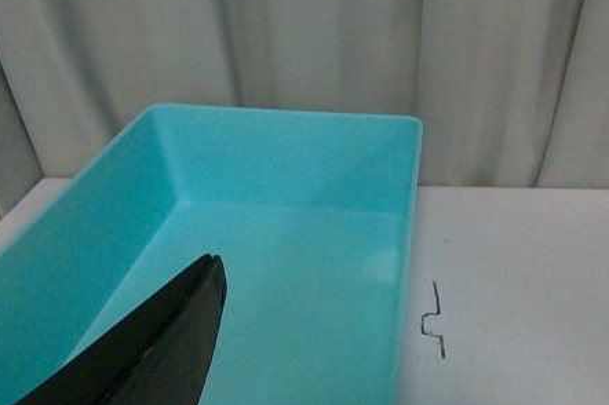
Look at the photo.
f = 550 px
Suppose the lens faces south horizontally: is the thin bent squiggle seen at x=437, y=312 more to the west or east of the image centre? West.
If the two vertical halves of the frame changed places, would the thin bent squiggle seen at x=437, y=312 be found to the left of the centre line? Yes.
